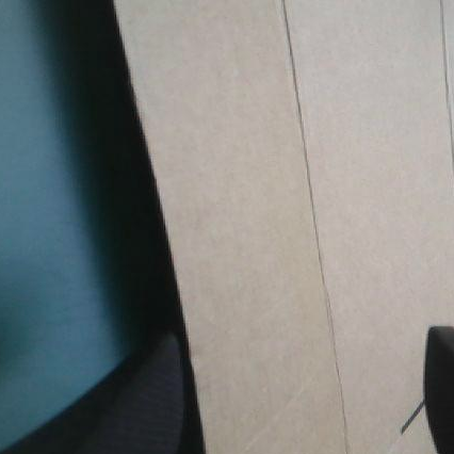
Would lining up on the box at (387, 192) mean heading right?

Yep

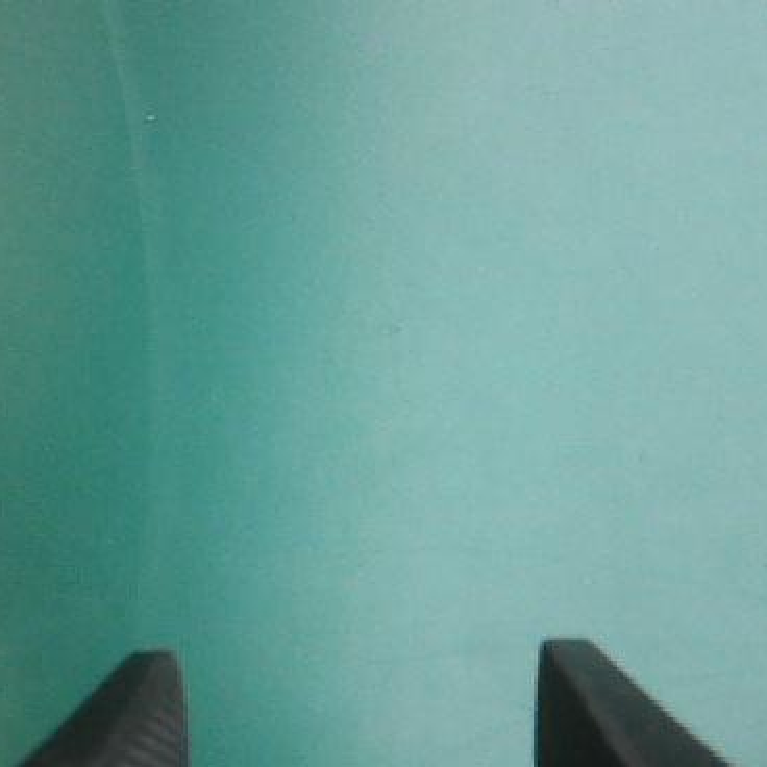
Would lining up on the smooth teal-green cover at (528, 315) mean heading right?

Yep

